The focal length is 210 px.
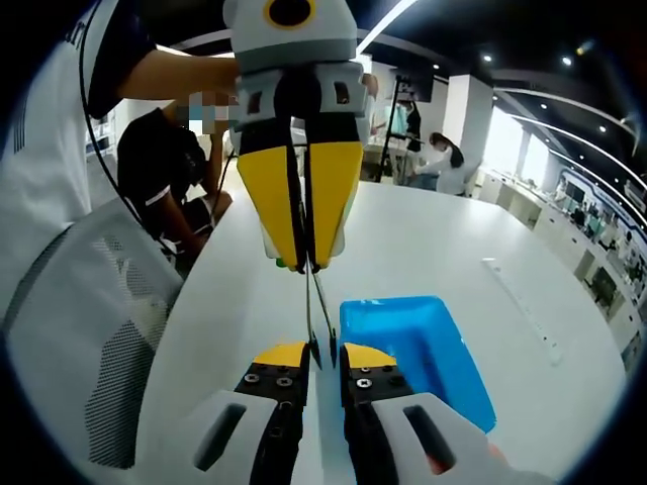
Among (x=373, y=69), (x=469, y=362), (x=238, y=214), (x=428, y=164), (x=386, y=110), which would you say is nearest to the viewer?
(x=469, y=362)

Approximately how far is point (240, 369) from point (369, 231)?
13.61 inches

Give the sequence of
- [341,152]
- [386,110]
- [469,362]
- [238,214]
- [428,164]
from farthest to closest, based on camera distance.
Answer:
[428,164] → [386,110] → [238,214] → [469,362] → [341,152]

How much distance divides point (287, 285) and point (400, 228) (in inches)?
11.60

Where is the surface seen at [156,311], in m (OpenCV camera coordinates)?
(-0.228, 0.087, 0.212)

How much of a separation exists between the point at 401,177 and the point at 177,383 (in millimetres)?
2410

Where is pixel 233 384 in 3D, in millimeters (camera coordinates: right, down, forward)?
(-90, 134, 163)

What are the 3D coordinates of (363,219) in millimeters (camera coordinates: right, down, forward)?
(84, -62, 474)

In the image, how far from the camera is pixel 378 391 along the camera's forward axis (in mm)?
64

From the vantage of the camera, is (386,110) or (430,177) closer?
(386,110)

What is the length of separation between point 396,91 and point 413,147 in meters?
0.790

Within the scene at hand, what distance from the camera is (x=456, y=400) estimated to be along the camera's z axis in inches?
5.67

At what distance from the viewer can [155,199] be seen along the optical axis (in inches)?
18.66

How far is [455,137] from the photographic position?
3.073 m

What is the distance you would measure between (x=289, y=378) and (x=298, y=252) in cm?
5.1

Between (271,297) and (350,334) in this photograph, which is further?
(271,297)

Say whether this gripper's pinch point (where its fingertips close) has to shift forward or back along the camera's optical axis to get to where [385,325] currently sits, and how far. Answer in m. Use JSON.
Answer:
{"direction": "forward", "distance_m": 0.101}

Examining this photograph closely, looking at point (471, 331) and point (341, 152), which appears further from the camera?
point (471, 331)

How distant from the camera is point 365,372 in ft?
0.252

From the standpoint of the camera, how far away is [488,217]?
628 mm

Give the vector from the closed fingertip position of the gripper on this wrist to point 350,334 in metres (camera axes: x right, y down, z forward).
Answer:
(0.017, 0.014, 0.048)

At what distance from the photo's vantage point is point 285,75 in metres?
0.099

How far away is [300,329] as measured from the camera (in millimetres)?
231

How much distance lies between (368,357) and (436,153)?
2416 millimetres

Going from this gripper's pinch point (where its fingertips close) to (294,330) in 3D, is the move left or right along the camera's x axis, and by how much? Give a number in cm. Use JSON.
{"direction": "left", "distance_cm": 3.9}

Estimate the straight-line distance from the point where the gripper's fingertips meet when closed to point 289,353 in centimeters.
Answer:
4.1

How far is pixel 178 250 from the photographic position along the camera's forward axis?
692 millimetres
